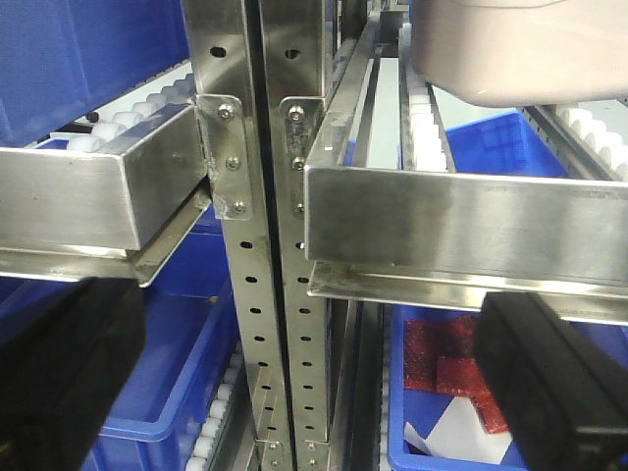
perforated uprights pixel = (270,294)
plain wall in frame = 0
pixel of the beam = (461,216)
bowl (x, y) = not in this picture
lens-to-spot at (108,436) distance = 60.4 centimeters
